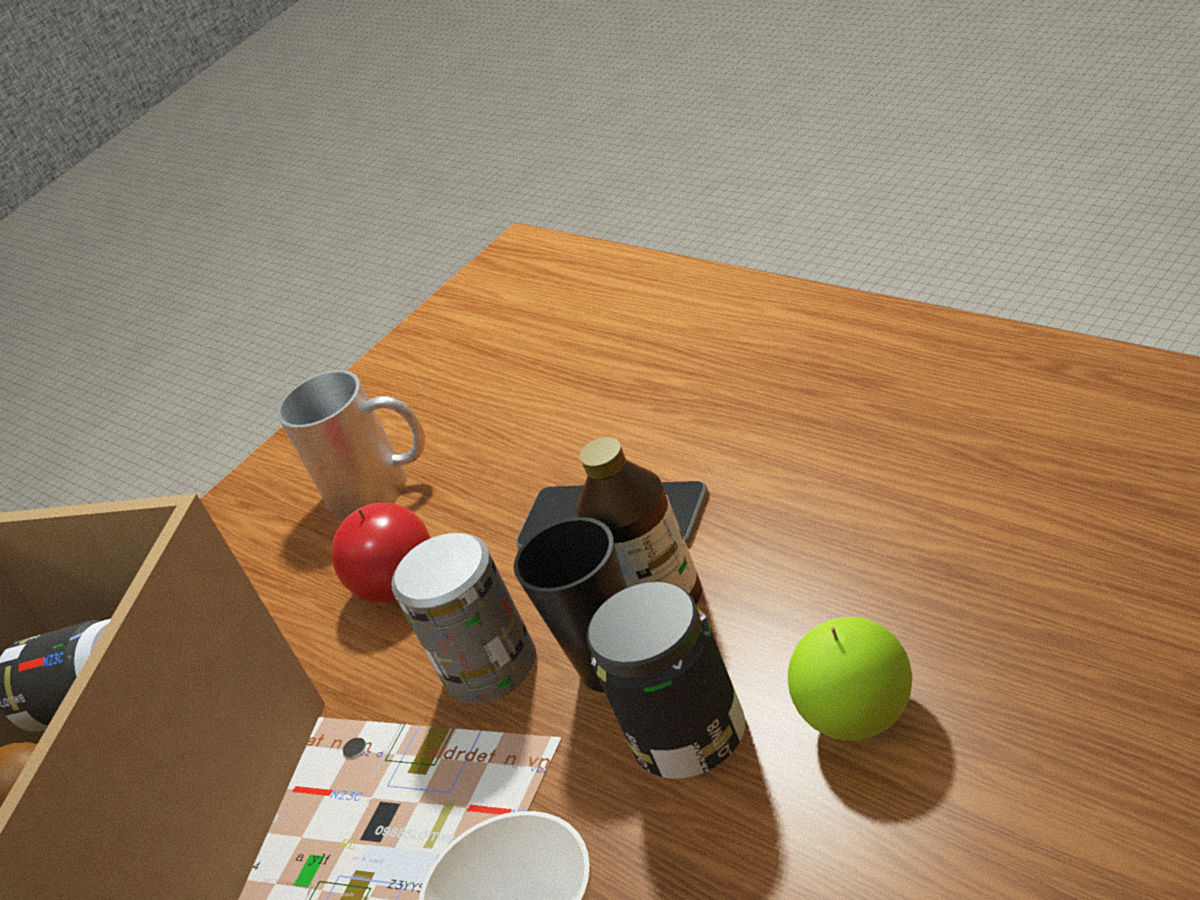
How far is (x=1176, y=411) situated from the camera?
1278 millimetres

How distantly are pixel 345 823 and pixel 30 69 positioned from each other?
3.568 m

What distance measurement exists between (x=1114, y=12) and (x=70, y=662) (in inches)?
109.54

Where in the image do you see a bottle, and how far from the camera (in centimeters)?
(636, 518), 121.6 centimeters

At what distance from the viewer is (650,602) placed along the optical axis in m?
1.127

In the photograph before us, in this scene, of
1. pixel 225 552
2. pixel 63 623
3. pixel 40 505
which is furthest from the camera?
pixel 40 505

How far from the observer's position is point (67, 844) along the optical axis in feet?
3.429

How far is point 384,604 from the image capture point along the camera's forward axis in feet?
4.593

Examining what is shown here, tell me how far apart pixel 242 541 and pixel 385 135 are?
103.47 inches

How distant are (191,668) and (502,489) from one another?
36.8 centimetres

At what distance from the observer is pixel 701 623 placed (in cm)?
112.1

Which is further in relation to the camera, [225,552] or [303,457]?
[303,457]

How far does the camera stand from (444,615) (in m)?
1.215

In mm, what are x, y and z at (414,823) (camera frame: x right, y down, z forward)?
(-129, 259, 1204)

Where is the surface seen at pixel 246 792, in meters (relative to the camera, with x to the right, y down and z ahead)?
(-0.249, 0.241, 1.222)

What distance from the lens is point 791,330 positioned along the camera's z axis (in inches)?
59.44

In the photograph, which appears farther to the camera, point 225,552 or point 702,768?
point 225,552

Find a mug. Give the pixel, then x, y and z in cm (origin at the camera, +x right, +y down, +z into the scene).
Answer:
(347, 441), at (-21.2, -0.7, 145.4)

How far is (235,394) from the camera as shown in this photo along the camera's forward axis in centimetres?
334.4
